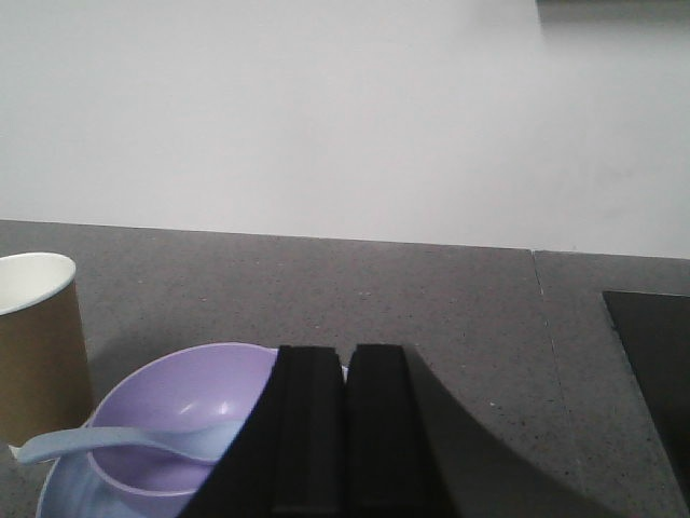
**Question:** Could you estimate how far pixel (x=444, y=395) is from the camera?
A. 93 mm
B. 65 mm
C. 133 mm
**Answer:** A

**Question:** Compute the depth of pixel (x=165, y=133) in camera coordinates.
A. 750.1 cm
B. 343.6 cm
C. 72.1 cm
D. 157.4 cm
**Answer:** C

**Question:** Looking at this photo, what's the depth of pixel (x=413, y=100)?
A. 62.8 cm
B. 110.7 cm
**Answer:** A

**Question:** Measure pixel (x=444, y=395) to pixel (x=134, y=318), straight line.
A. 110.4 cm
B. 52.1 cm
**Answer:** B

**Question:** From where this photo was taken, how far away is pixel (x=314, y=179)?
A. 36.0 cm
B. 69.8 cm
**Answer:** B

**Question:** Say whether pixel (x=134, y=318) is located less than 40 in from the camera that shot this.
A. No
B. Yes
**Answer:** B

